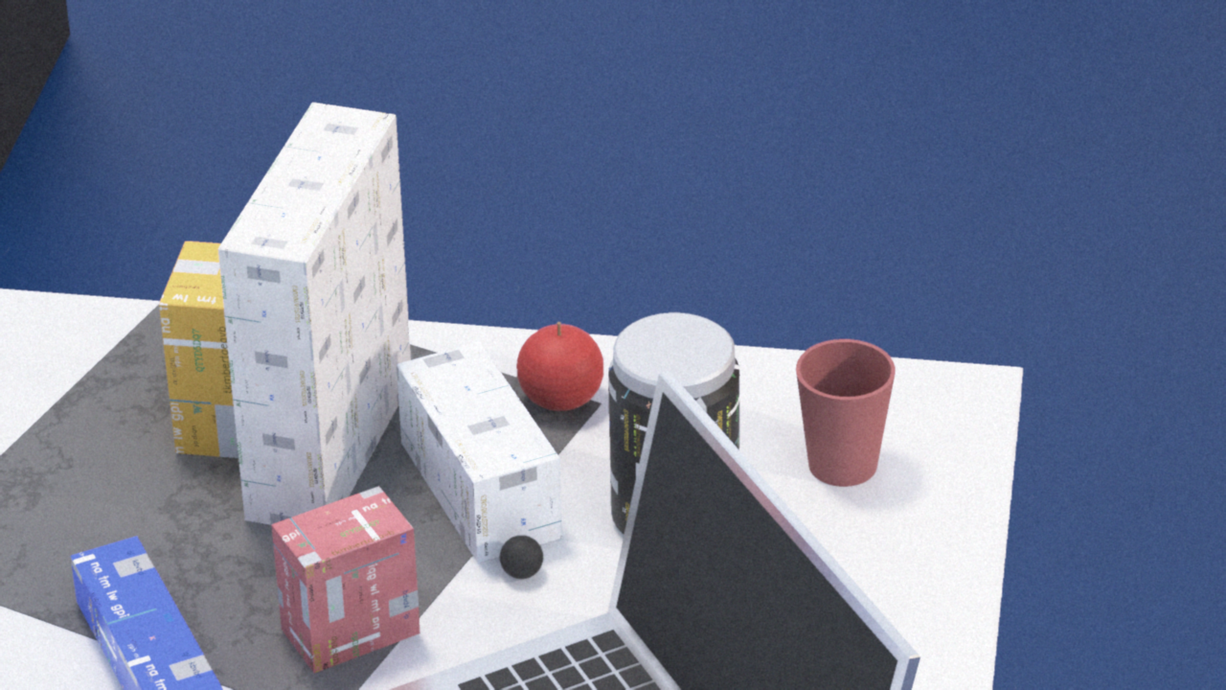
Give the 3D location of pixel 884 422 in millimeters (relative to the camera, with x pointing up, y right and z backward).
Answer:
(-52, 183, -2446)

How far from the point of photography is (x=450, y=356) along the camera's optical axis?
247.2 centimetres

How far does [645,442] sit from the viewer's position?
7.484ft

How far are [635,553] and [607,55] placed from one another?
178.3cm

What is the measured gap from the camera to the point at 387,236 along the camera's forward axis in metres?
2.456

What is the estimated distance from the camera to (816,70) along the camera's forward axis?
3998 millimetres

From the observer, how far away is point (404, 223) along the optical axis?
377.4 centimetres

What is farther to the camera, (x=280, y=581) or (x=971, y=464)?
(x=971, y=464)

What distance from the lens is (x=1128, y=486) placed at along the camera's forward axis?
3.409 m

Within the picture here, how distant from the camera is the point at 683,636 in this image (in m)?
2.264

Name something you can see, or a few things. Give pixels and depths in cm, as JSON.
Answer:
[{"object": "cup", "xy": [844, 408], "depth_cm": 241.4}]

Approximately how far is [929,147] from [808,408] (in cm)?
147.8

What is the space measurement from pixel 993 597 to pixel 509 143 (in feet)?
5.278

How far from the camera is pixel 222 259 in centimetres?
231.4

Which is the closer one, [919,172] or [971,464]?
[971,464]

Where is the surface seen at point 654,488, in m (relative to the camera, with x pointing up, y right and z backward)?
(-0.090, 0.026, -2.276)

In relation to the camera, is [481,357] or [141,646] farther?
[481,357]

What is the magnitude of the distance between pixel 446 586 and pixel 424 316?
50.02 inches
